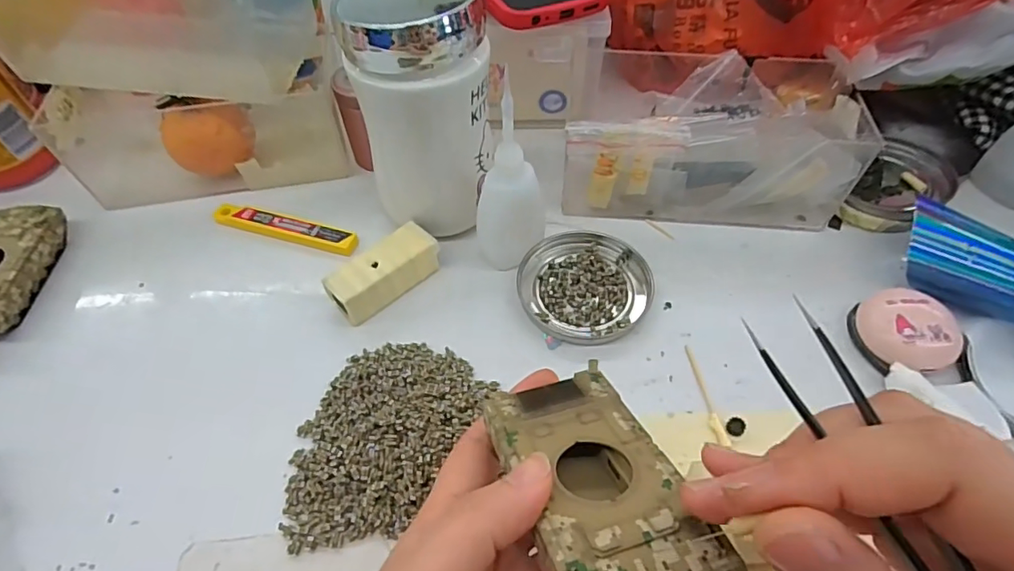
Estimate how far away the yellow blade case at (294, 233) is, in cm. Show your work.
Endpoints: (215, 209), (357, 245)
Actual size ~ 9.8 cm
Size in the image = sqrt((357 - 215)**2 + (245 - 209)**2) = 146 px
Focal length ~ 540 px
Distance from the camera = focal length * actual size / size in the image = 540 * 9.8 / 146 = 36.2 cm
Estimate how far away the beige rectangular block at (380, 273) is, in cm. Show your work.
Endpoints: (337, 305), (434, 237)
Actual size ~ 7.1 cm
Size in the image = sqrt((434 - 337)**2 + (305 - 237)**2) = 118 px
Distance from the camera = focal length * actual size / size in the image = 540 * 7.1 / 118 = 32.5 cm
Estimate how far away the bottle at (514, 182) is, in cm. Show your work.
Endpoints: (504, 68), (504, 271)
Actual size ~ 11.4 cm
Size in the image = 271 - 68 = 203 px
Distance from the camera = focal length * actual size / size in the image = 540 * 11.4 / 203 = 30.3 cm
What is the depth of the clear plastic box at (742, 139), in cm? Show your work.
Endpoints: (566, 123), (883, 143)
Actual size ~ 21.1 cm
Size in the image = sqrt((883 - 566)**2 + (143 - 123)**2) = 318 px
Distance from the camera = focal length * actual size / size in the image = 540 * 21.1 / 318 = 35.8 cm
